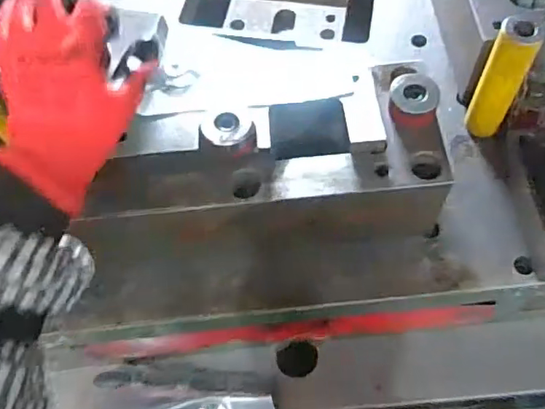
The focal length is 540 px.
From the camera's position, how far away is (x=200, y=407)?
1.913ft

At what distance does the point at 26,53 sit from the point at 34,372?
0.206 m

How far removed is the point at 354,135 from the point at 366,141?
0.48 inches

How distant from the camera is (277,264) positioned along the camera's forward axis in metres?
0.536

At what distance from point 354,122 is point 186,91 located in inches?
5.98

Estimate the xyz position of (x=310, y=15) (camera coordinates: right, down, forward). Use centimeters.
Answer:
(5.6, -27.0, 77.6)

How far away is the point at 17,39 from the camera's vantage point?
0.362m

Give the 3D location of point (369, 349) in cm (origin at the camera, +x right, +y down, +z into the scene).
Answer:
(11.1, 16.7, 60.6)

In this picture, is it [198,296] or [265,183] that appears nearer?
[265,183]

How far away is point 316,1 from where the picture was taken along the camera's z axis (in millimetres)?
811

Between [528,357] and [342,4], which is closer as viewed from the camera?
[528,357]

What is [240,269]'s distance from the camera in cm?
53.7

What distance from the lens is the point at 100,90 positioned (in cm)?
35.9

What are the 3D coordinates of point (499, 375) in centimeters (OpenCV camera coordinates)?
(26.9, 20.2, 61.6)

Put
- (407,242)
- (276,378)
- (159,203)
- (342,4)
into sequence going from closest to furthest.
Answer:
(159,203) → (407,242) → (276,378) → (342,4)

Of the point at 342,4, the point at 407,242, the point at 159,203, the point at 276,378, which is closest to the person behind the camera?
the point at 159,203

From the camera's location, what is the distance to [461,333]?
0.621m

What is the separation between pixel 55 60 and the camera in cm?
34.8

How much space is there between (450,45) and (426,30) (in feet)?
0.165

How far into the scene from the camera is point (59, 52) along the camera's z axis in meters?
0.346

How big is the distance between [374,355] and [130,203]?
0.328 m

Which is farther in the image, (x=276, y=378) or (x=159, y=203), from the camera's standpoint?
(x=276, y=378)

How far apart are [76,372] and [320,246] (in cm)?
30.6
